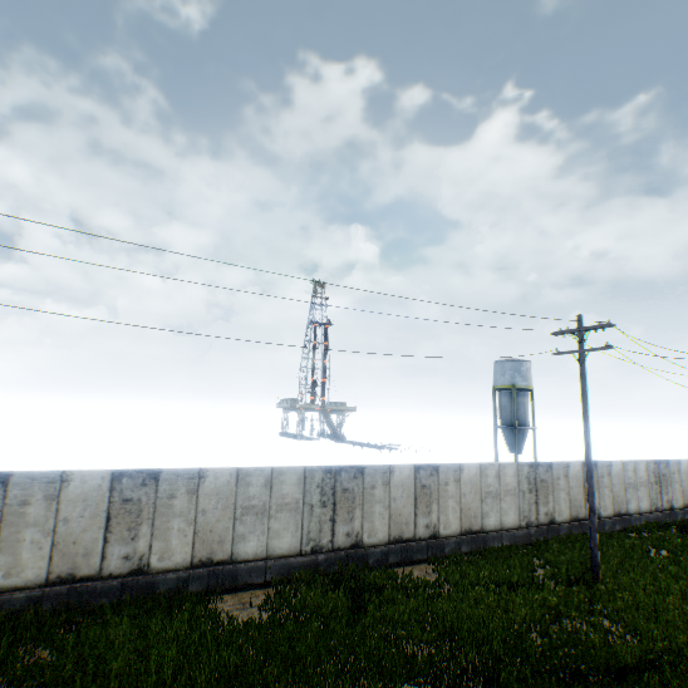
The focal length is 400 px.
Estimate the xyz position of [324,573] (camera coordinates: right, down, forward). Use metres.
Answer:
(-0.70, 7.93, 13.77)

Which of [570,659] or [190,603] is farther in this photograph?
[190,603]

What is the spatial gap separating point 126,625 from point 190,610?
1.57m

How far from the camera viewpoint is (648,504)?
24.2 meters

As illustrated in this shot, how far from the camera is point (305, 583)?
13095 millimetres

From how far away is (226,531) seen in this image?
12.8m

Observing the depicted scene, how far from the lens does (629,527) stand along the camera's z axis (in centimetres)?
2257

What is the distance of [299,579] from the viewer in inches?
516

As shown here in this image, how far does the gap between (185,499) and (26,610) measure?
4.47 m

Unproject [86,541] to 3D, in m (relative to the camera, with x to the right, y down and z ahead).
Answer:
(-7.23, 5.60, 10.97)

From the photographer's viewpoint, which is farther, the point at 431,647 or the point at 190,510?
the point at 190,510

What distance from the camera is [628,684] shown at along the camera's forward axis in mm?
9035

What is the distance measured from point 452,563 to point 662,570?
801cm

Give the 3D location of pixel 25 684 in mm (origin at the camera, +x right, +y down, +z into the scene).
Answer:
(-6187, 6660, 7575)

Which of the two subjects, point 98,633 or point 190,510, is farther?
point 190,510

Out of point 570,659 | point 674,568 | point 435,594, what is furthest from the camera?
point 674,568

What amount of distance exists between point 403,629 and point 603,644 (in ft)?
16.1

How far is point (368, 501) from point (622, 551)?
12.2 meters

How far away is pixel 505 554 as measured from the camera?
17.3m

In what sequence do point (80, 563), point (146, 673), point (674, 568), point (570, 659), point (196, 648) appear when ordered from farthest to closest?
point (674, 568)
point (80, 563)
point (570, 659)
point (196, 648)
point (146, 673)

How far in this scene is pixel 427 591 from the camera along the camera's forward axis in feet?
42.3

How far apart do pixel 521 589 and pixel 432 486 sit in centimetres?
459

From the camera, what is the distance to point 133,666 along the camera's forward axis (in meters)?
8.37
